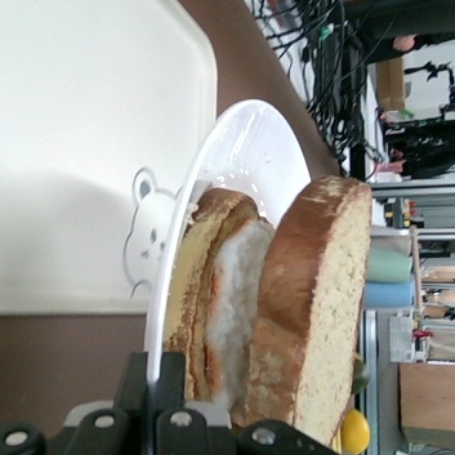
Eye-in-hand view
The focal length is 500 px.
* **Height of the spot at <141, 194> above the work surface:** 0.0 centimetres.
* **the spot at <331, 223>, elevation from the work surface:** 17.0 centimetres.
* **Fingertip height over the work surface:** 11.7 centimetres.
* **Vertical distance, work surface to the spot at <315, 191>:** 16.2 centimetres.
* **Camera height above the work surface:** 20.2 centimetres.
